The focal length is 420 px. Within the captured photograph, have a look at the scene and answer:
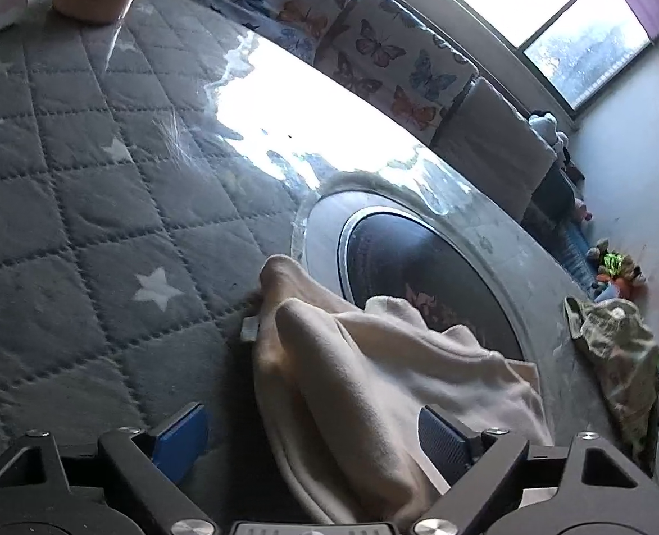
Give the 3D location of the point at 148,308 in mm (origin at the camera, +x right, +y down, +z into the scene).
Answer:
(-81, 17, 175)

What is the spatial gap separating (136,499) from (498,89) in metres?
2.726

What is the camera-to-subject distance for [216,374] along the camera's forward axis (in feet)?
0.580

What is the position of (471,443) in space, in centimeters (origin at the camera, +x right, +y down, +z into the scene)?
(4.0, 4.8, 10.4)

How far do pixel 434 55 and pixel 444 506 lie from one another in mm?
1845

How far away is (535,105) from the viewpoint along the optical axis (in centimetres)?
246.2

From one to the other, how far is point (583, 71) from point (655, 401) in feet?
9.121

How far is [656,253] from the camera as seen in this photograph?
5.441ft

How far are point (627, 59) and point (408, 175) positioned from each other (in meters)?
3.026

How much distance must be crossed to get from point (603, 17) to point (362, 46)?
202.9cm

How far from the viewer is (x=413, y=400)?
0.680 ft

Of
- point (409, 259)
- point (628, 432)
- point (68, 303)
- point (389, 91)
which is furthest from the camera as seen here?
point (389, 91)

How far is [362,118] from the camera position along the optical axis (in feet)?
1.651

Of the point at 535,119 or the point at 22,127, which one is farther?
the point at 535,119

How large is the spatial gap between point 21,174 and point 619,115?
3.110 meters

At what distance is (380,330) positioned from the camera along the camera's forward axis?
0.213m

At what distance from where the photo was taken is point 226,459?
0.506ft

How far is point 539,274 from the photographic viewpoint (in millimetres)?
590

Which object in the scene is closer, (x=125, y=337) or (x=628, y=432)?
(x=125, y=337)

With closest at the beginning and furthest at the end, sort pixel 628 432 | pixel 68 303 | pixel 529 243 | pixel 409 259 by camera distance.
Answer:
pixel 68 303
pixel 409 259
pixel 628 432
pixel 529 243

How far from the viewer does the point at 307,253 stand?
275mm

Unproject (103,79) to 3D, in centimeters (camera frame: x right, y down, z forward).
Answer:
(-16.4, -14.4, 25.3)

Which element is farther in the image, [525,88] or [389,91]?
[525,88]
